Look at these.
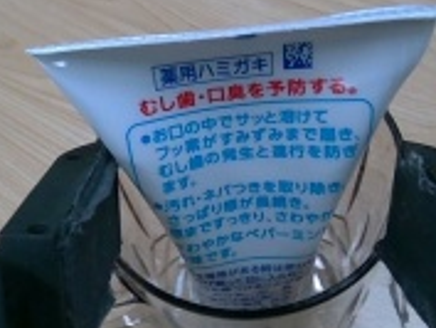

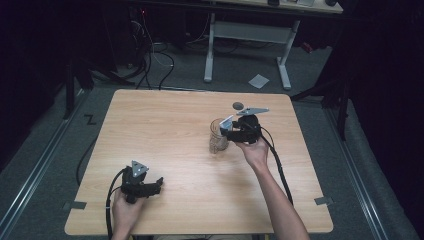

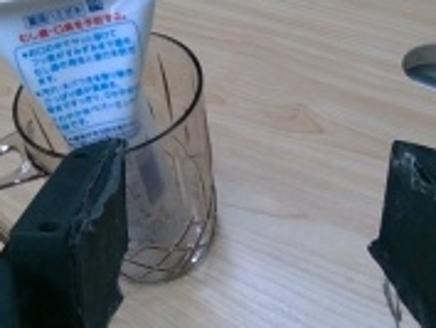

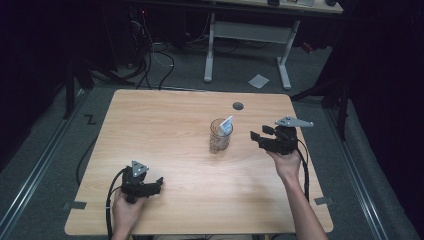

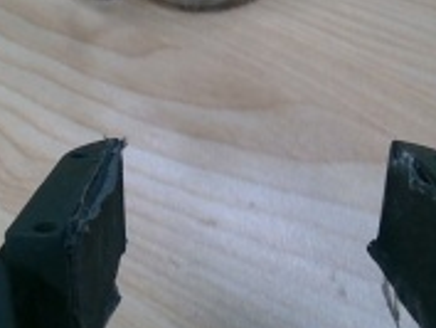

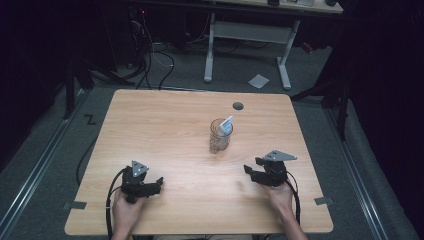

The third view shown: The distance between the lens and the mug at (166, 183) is 21 centimeters.
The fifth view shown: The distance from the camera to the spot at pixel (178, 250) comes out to 16 centimeters.
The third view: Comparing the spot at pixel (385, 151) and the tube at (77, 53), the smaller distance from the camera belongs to the tube at (77, 53).
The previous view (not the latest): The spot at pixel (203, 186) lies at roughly 17 centimeters from the camera.
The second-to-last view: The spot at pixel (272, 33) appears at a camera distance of 20 centimeters.
